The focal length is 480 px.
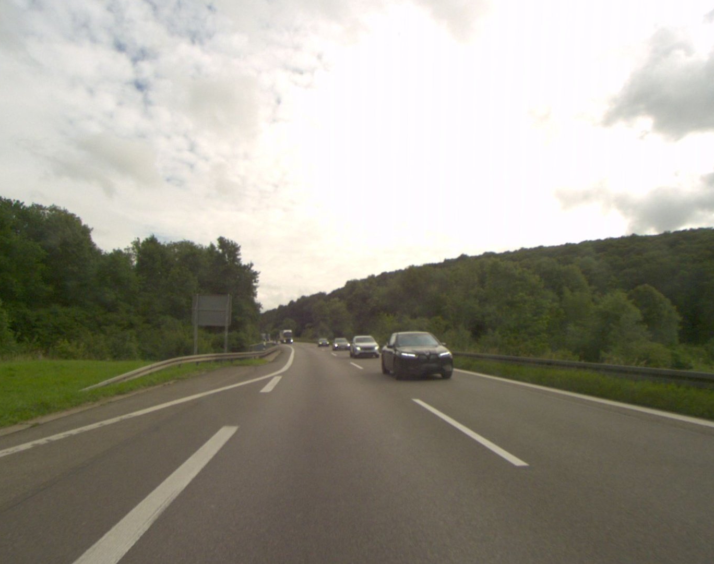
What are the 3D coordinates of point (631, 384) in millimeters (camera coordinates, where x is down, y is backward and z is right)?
(2334, -10965, 6098)

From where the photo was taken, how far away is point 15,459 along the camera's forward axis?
6.32 meters

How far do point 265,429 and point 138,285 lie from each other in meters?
52.2

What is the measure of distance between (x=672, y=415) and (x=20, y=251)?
52.6 metres

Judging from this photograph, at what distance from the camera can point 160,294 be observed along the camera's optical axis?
5743 cm

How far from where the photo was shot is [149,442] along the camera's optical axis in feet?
24.5

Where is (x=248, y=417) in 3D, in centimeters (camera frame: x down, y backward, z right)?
(289, -972, -237)

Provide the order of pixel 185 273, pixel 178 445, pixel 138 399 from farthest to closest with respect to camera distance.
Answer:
pixel 185 273, pixel 138 399, pixel 178 445

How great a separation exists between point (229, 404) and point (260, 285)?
67.2 m

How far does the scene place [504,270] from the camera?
7792 centimetres

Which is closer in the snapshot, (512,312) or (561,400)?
(561,400)

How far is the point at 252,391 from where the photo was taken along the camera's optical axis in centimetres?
1473

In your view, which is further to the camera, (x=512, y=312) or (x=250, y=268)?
(x=512, y=312)

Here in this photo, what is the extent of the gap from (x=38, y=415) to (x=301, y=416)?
5561 mm

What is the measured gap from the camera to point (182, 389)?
599 inches

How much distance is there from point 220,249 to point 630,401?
69314 millimetres

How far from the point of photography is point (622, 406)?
10248 millimetres

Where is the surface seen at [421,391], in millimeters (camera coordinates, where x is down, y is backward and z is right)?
(3134, -13346, 1767)

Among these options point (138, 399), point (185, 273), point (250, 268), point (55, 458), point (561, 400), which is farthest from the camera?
point (250, 268)

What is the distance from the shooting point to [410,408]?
1044 cm

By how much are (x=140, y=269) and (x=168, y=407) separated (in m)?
59.1

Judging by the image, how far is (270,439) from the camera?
7661 millimetres

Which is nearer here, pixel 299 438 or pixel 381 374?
pixel 299 438
